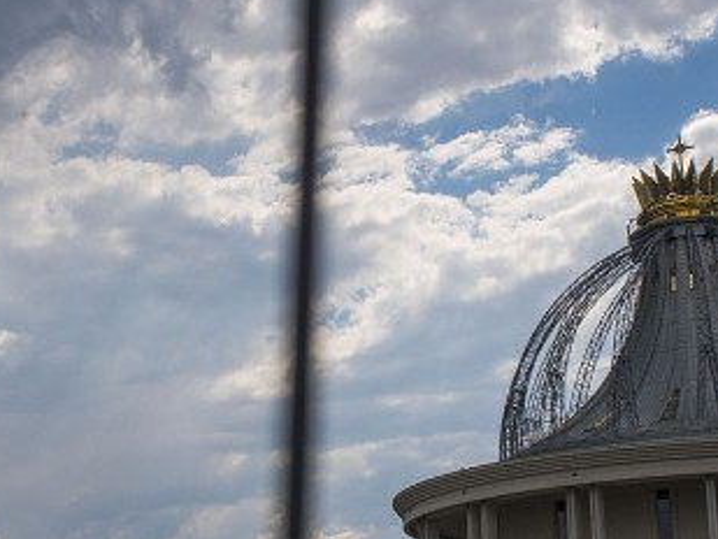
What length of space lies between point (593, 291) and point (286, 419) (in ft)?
208

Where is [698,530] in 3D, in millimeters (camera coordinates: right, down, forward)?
(13923, 10747, 59042)

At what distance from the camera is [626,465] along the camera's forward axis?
189ft

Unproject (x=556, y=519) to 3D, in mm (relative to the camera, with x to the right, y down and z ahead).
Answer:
(8583, 10872, 62436)

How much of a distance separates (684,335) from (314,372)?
65.9 metres

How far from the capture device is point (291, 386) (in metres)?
1.09

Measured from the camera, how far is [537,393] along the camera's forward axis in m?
63.0

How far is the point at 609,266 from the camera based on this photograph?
64.6m

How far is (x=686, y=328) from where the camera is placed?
6550cm

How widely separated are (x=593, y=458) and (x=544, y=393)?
5.33 m

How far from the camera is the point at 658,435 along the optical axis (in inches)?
2401

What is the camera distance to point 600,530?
57.8 m

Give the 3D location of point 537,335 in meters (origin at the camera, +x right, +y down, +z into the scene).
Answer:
(7.80, 2.93, 63.33)

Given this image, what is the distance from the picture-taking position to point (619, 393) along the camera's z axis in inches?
2520

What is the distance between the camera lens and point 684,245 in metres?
66.8
